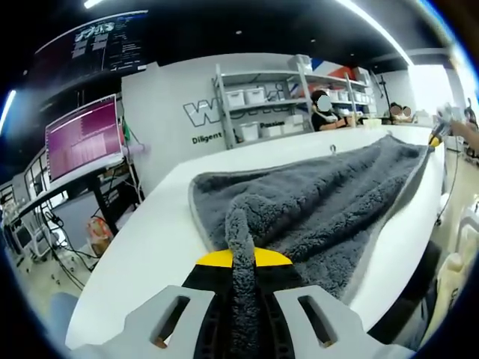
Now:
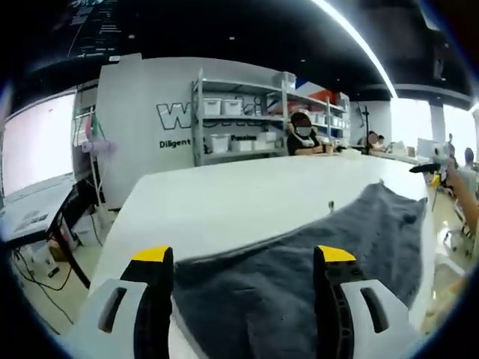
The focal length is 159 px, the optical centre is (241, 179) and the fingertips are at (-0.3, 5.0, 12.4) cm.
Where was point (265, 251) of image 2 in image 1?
[266, 175]
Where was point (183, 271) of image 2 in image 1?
[203, 180]
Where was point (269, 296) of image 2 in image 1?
[261, 191]
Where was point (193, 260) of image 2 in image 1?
[210, 174]
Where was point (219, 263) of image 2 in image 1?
[229, 179]
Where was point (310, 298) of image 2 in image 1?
[294, 193]
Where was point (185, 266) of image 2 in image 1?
[204, 177]
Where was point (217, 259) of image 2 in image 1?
[228, 175]
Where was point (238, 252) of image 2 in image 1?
[245, 173]
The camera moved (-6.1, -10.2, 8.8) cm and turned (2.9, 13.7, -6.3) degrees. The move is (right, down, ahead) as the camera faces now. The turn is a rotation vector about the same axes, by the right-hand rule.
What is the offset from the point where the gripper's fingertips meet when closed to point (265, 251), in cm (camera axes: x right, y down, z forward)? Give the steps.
In image 1: (266, 175)
Lens distortion: too large to triangulate
Estimated depth ≈ 22.6 cm
Right of the camera ≈ 3.6 cm
Down from the camera ≈ 11.2 cm
Offset = (right, down, depth) - fingertips = (3.6, 11.2, 22.6) - (-0.3, 5.0, 12.4) = (3.9, 6.2, 10.2) cm
Between the fingers? no
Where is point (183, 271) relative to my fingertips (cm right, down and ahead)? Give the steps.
In image 1: (203, 180)
Lens distortion: too large to triangulate
Estimated depth ≈ 15.8 cm
Right of the camera ≈ -7.0 cm
Down from the camera ≈ 11.0 cm
Offset = (right, down, depth) - fingertips = (-7.0, 11.0, 15.8) - (-0.3, 5.0, 12.4) = (-6.7, 6.0, 3.4) cm
Between the fingers? no
